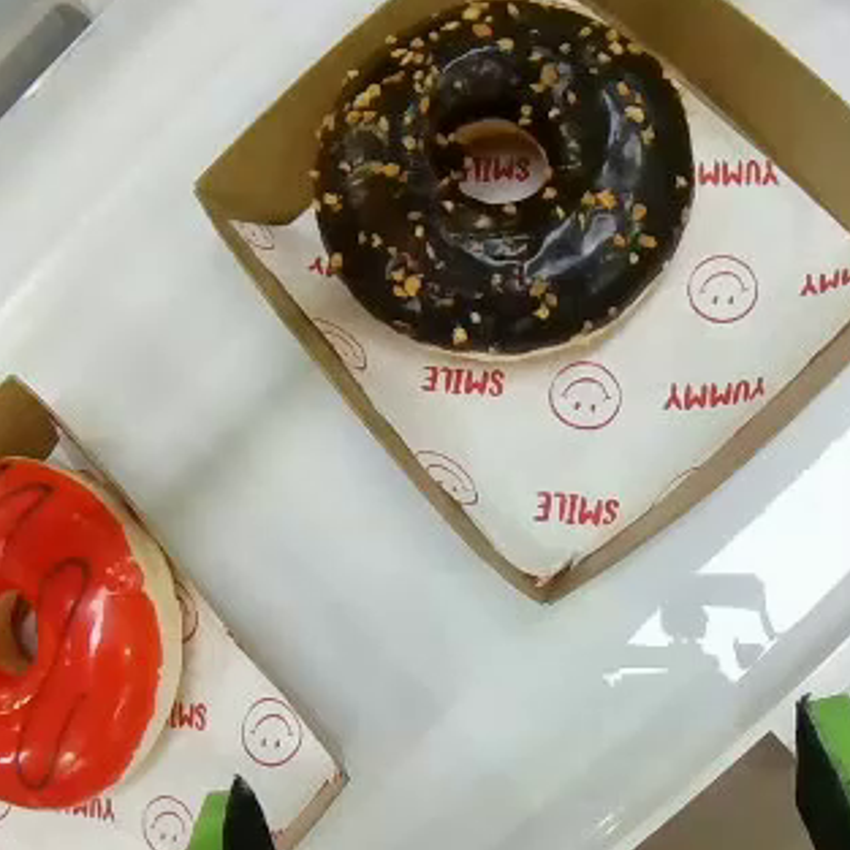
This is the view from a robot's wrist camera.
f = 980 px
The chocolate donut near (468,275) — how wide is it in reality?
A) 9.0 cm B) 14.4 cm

A) 9.0 cm

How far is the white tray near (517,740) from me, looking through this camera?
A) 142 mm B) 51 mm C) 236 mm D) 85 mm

C) 236 mm

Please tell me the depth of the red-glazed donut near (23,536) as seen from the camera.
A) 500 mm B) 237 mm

B) 237 mm

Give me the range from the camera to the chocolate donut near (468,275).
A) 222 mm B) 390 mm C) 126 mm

A) 222 mm

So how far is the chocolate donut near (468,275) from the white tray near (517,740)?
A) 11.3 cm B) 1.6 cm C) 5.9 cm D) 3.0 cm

A) 11.3 cm

